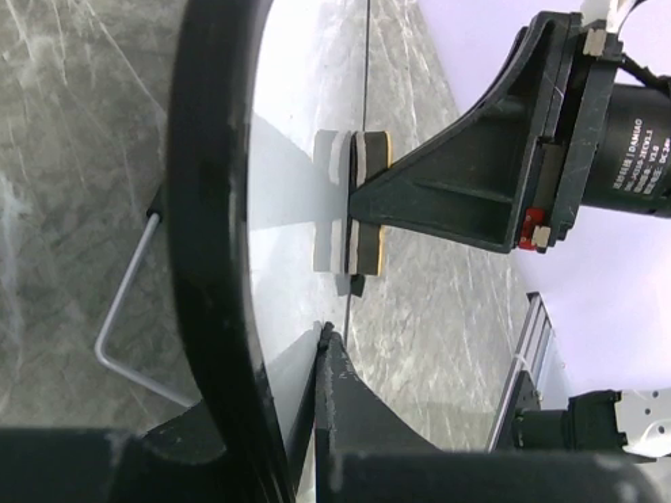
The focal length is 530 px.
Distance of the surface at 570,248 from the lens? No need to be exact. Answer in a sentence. The depth is 33 inches.
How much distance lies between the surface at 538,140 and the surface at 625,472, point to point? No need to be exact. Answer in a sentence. It comes to 8 inches.
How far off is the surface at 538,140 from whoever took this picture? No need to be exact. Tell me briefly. Around 9 inches.
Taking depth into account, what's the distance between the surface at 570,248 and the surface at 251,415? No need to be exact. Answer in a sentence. I'd say 34 inches.
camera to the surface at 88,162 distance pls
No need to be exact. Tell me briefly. 11 inches.
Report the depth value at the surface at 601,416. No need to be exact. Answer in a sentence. The camera is 23 inches from the surface at 601,416.
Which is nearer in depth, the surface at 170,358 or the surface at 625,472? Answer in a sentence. The surface at 625,472 is the nearer one.
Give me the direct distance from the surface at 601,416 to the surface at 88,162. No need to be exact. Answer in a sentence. That's roughly 23 inches.
